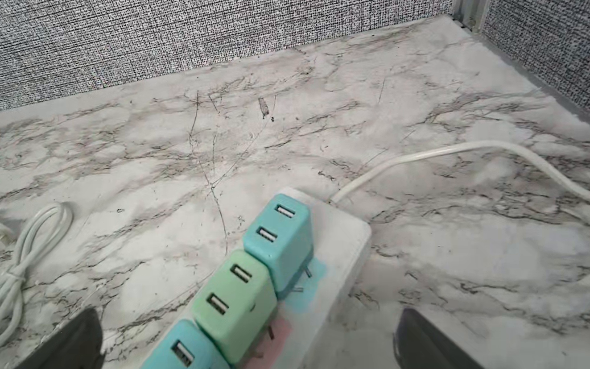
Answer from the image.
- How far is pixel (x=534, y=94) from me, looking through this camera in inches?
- About 13.6 inches
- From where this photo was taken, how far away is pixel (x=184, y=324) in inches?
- About 5.7 inches
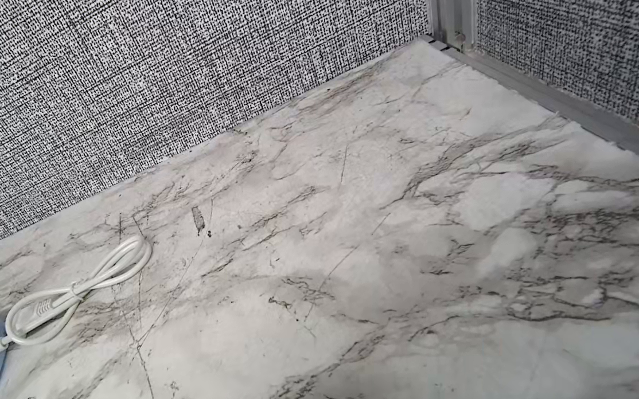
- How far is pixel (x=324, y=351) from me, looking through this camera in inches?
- About 9.4 inches
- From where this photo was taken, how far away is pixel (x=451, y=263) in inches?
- About 10.6 inches
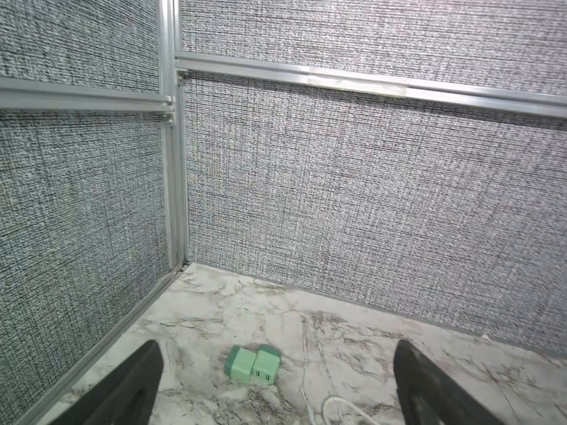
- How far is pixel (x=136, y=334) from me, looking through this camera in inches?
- About 16.9 inches
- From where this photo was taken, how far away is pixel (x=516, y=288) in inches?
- About 21.7 inches
